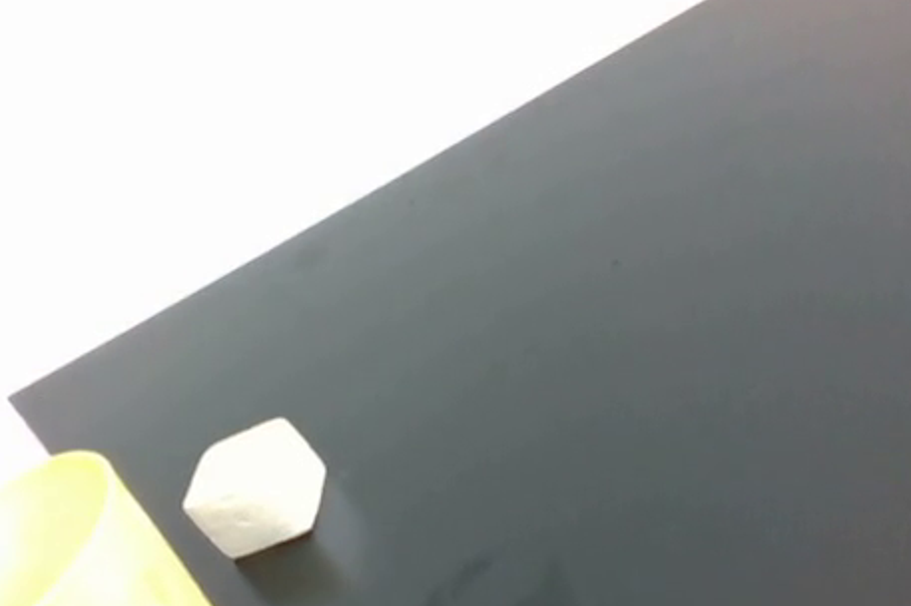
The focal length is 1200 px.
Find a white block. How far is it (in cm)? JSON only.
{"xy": [256, 485], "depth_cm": 32.6}
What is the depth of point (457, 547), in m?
0.298
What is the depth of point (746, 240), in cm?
32.3
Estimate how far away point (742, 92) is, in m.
0.375
